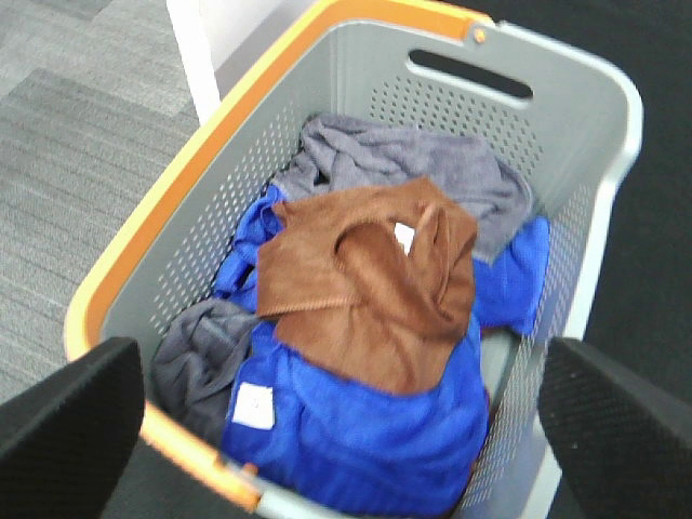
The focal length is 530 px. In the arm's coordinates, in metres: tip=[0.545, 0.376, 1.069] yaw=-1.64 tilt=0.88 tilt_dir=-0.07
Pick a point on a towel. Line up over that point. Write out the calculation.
Towel: at (368, 280)
Spot straight below the gripper: (332, 488)
Gap right in the image ≈ 0.023 m
Gap up in the image ≈ 0.127 m
Image right, in the arm's axes = (cos(yaw), sin(yaw)) = (cos(-1.64), sin(-1.64)) = (-0.069, -0.998)
Image up, in the arm's axes = (-sin(yaw), cos(yaw)) = (0.998, -0.069)
Move = gap right × image right + gap up × image up = 0.023 × (-0.069, -0.998) + 0.127 × (0.998, -0.069) = (0.125, -0.032) m
Goal = tip + move = (0.545, 0.376) + (0.125, -0.032) = (0.670, 0.344) m
Distance to move = √(0.125² + (-0.032)²) = 0.129 m
Lined up to begin with (within 0.02 m)? 0.129 ≥ 0.02, so no
